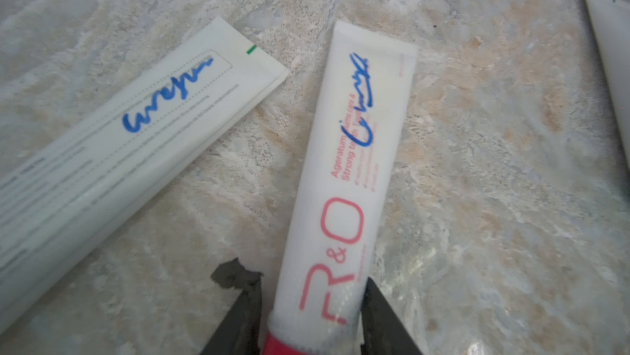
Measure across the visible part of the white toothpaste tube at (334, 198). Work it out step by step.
Physical size ≈ 3.3 cm
Edges: (298, 191), (381, 209)
Apparent size = √((381 − 298)² + (209 − 191)²) = 85 px
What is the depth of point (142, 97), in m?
0.107
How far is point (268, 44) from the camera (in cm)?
13.2
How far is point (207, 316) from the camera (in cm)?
9.2
